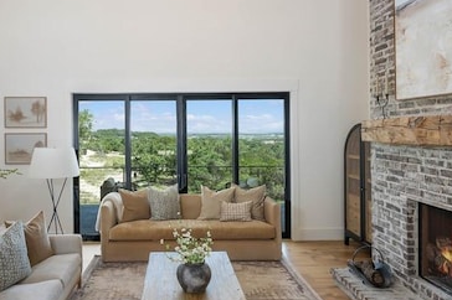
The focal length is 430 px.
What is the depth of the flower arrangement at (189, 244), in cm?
310.2
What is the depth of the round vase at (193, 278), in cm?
296.7
